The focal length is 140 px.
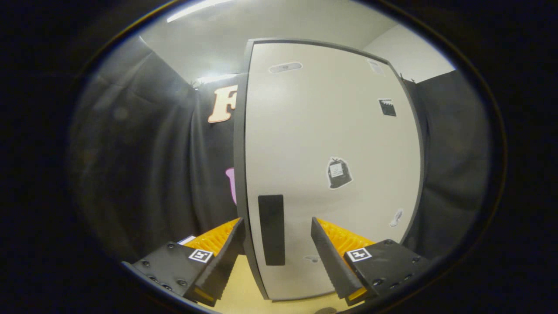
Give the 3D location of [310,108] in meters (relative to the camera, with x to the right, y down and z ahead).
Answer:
(0.043, -0.095, 0.201)

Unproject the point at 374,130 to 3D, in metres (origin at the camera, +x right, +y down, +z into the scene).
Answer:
(0.157, -0.064, 0.204)

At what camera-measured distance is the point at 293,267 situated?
206mm

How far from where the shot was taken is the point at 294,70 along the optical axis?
202 millimetres

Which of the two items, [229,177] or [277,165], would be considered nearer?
[277,165]

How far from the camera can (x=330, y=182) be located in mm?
204

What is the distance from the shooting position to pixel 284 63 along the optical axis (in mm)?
202

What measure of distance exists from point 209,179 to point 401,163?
2.754ft

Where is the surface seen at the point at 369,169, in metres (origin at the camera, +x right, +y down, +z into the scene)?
(0.142, 0.013, 0.205)

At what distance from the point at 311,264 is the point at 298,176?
0.210 m

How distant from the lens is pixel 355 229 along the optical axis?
0.679 feet

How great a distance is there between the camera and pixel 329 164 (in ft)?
0.666

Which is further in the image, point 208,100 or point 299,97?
point 208,100

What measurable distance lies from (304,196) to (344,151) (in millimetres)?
99

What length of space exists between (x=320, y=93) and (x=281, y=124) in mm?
91

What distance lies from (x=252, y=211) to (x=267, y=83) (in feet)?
0.772

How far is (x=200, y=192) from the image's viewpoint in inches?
28.45

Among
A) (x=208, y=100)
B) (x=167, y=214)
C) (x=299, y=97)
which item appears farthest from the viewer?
(x=208, y=100)

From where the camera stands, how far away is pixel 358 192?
0.673 ft

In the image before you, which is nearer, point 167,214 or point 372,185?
point 372,185

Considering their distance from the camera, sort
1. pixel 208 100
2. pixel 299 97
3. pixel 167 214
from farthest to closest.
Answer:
1. pixel 208 100
2. pixel 167 214
3. pixel 299 97

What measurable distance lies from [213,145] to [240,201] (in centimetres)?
68.3

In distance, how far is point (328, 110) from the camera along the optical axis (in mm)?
202
